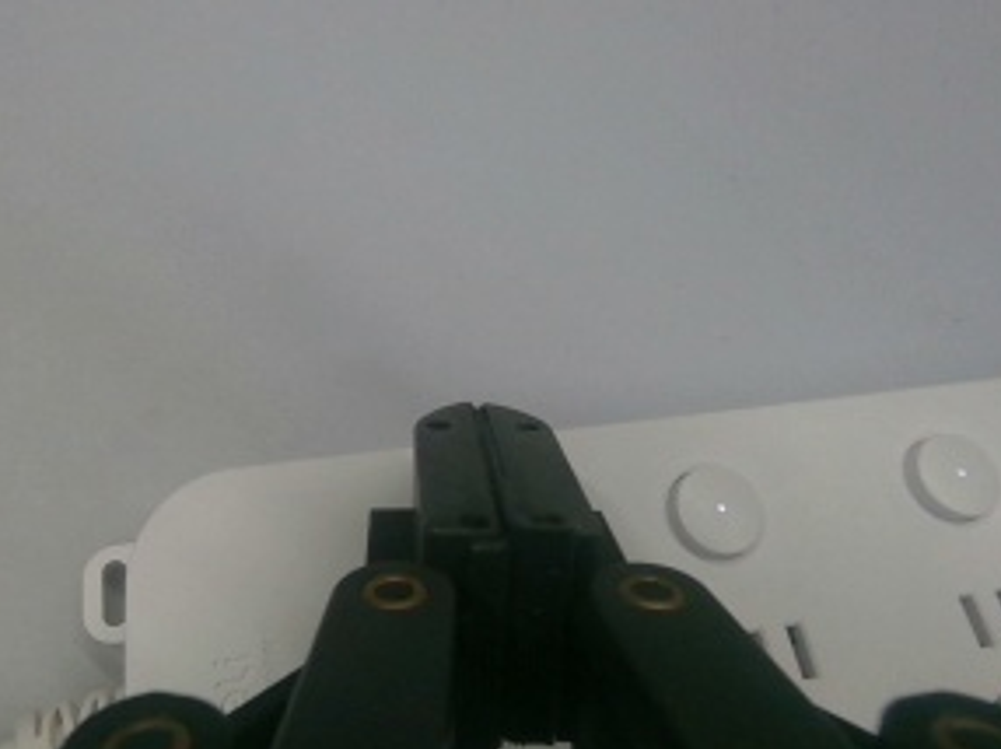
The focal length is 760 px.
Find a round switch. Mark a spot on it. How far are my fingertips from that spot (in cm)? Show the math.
Where the fingertips would meet: pixel (451, 464), depth: about 11.2 cm
Round switch: pixel (715, 498), depth: about 12.2 cm
Ahead = object depth - fingertip depth = 12.2 - 11.2 = 1.0 cm
Right of the fingertips: about 4.3 cm
Down from the fingertips: about 0.6 cm
Total distance = sqrt(ahead^2 + right^2 + down^2) = sqrt(1.0^2 + 4.3^2 + 0.6^2) = 4.5 cm
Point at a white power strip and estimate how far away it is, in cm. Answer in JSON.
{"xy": [901, 526], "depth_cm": 12.4}
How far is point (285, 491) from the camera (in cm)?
12.2
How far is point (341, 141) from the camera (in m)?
0.187
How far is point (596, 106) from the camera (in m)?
0.201
